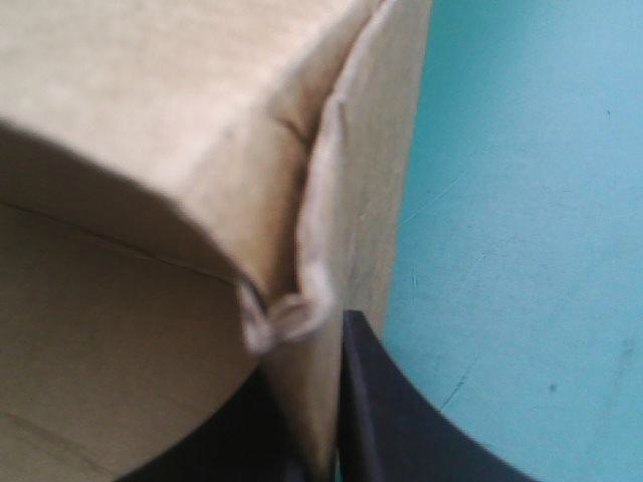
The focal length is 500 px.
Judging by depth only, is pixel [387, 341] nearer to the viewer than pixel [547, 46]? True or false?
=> True.
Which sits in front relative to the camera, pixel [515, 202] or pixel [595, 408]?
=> Pixel [595, 408].
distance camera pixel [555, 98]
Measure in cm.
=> 29.4 centimetres.
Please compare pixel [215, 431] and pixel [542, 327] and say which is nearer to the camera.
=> Pixel [215, 431].
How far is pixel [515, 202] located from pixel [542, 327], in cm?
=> 6.8 centimetres.
